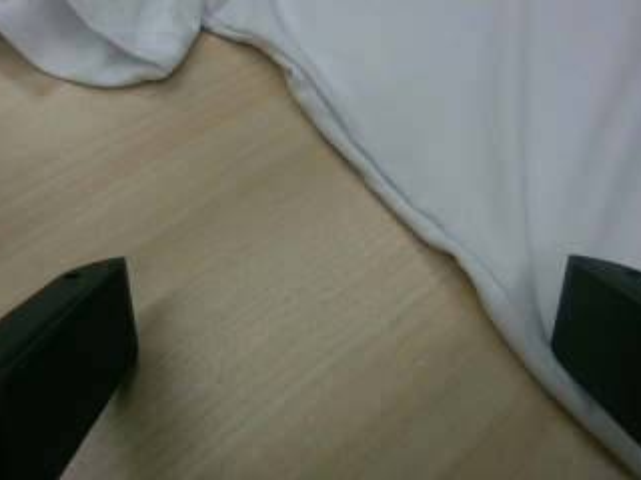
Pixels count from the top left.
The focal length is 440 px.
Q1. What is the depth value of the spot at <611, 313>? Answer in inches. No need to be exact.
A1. Around 3 inches.

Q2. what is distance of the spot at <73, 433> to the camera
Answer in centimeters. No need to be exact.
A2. It's 7 centimeters away.

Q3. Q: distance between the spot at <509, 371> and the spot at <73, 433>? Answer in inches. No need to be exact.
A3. Somewhere around 4 inches.

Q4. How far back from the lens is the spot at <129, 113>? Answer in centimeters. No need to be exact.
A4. The camera is 13 centimeters from the spot at <129, 113>.

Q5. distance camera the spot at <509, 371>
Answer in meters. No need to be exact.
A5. Somewhere near 0.10 meters.

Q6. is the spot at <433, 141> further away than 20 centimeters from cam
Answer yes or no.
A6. no

